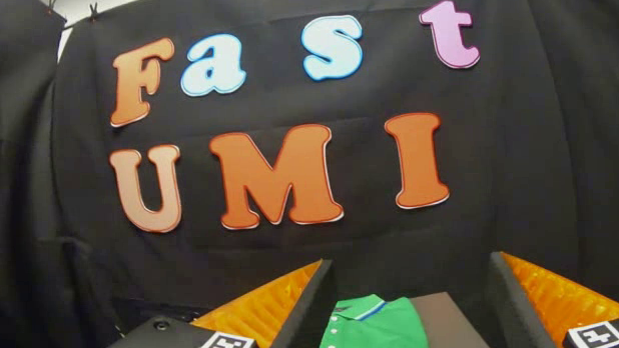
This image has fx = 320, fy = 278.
The depth of pixel (x=519, y=163) is 94.6 cm.
In the depth comparison of pixel (x=190, y=105) and the dark box-like stand @ (x=451, y=347), the closer one is the dark box-like stand @ (x=451, y=347).
Seen from the camera, pixel (x=439, y=13) lies at a depth of 99.8 cm.
Along the camera's viewing axis, pixel (x=516, y=130) is 94.9 cm out.
The range from the camera to pixel (x=434, y=151) is 98.4 cm.
Pixel (x=447, y=200) has a depth from the camera of 97.7 cm.
By my estimate, pixel (x=528, y=179) is 94.1 cm from the camera.
distance from the dark box-like stand @ (x=451, y=347) to pixel (x=519, y=163) is roughly 78.5 cm
